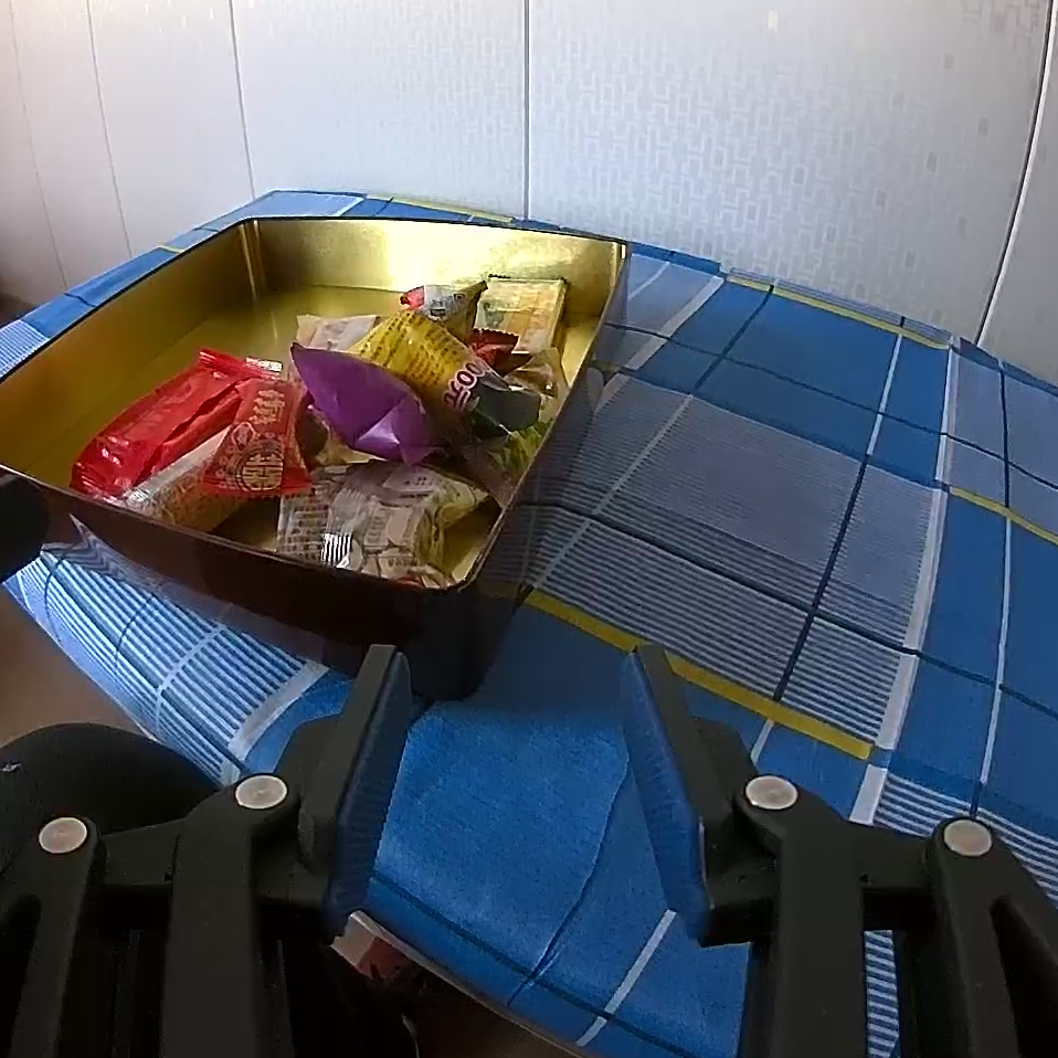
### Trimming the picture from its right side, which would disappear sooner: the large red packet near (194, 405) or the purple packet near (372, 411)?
the purple packet

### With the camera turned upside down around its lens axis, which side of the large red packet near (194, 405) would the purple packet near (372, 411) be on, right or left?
left

